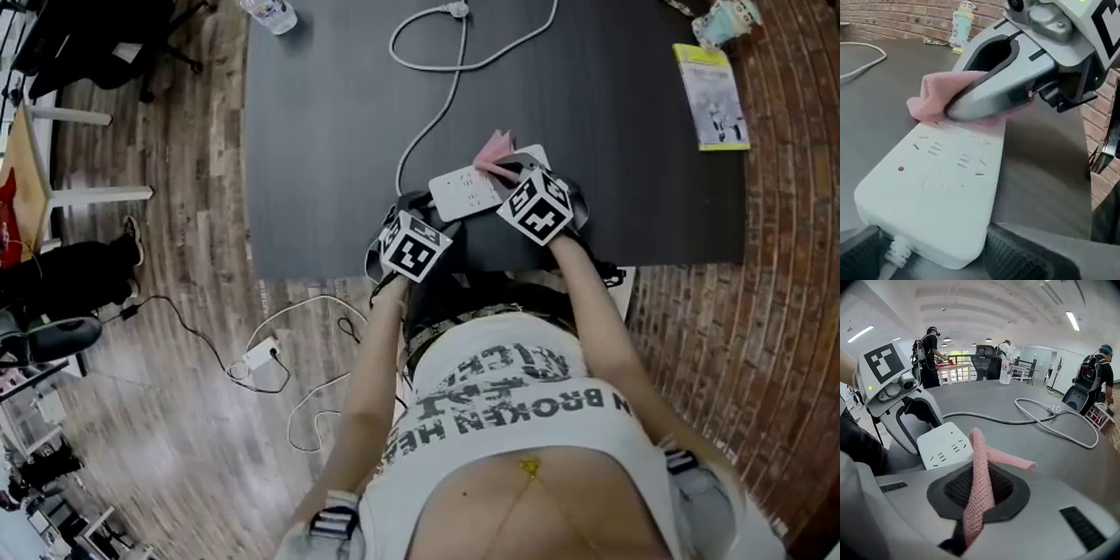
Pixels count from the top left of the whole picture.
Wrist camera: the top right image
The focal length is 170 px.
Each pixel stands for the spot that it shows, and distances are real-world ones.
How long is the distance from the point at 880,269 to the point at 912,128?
0.496ft

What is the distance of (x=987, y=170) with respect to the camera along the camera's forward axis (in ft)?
0.439

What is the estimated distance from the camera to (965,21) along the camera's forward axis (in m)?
0.670

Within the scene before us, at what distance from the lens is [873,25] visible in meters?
1.047

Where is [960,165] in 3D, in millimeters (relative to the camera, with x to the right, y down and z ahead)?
(-14, 19, 128)

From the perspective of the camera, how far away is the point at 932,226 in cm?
8.3

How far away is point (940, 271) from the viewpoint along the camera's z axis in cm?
8.8

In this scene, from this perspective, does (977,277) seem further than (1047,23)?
No

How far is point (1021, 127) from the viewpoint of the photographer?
283 millimetres

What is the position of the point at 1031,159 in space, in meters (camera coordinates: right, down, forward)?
(0.067, 0.025, 0.222)

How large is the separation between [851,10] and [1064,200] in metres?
2.066

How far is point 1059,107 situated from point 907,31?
3.852 ft

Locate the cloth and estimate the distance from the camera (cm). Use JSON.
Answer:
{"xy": [935, 98], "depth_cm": 13.9}

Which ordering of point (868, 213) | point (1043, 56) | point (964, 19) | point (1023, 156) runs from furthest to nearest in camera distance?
point (964, 19)
point (1023, 156)
point (1043, 56)
point (868, 213)

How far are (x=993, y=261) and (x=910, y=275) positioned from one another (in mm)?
52

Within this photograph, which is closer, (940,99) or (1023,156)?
(940,99)

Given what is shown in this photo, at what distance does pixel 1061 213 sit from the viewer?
167 mm

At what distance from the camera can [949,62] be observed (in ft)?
1.617
